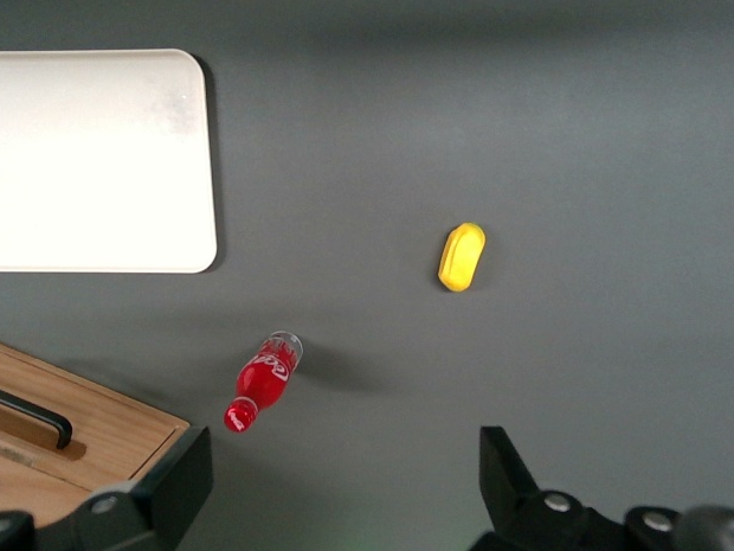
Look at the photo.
The image puts point (721, 482) at a depth of 62.7 centimeters.
The distance from the camera to point (122, 467) comes out to 51.7 centimeters.
The straight-line distance between point (122, 467) and point (345, 471) is 28.7 centimeters.
From the viewpoint of this photo, point (346, 57) is 53.0 centimeters away.
The camera sees point (572, 418) at a depth of 61.5 centimeters.
Point (345, 471) is at a depth of 64.7 centimeters.
In the real scene, point (142, 250) and point (721, 482) are separated by 84.9 centimeters, point to point.
